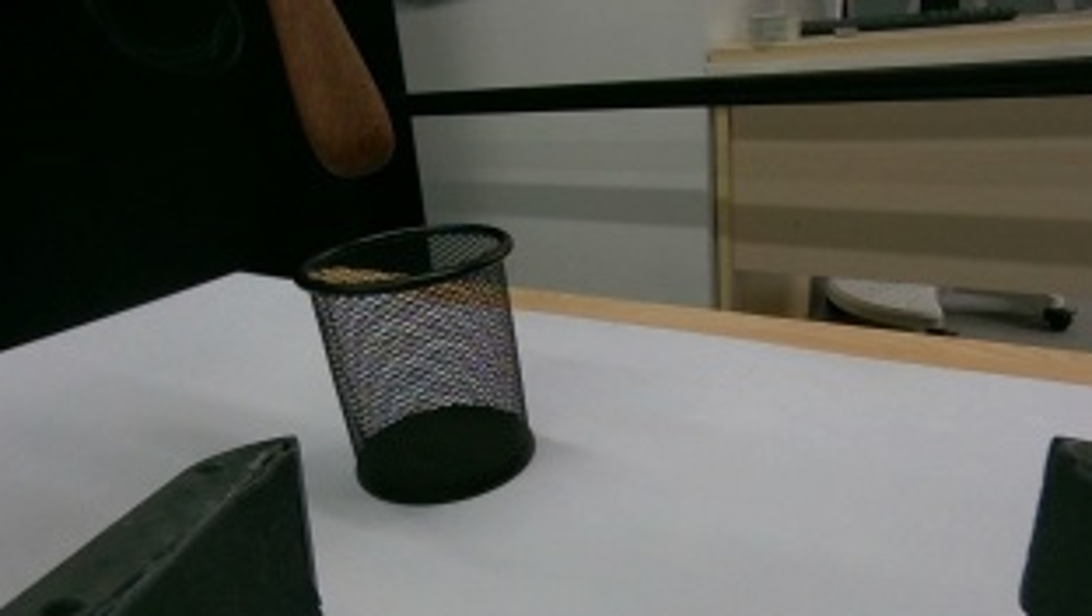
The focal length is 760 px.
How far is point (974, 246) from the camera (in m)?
1.33
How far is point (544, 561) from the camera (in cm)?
28.5
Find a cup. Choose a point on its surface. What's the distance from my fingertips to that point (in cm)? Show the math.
Where the fingertips would meet: at (656, 474), depth ≈ 11.2 cm
Cup: at (411, 299), depth ≈ 28.7 cm
Ahead = object depth − fingertip depth = 28.7 − 11.2 = 17.5 cm
Right of the fingertips ≈ -7.8 cm
Down from the fingertips ≈ -5.3 cm
Straight-line distance = √(ahead² + right² + down²) = √(17.5² + (-7.8)² + (-5.3)²) = 19.9 cm
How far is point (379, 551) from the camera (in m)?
0.30
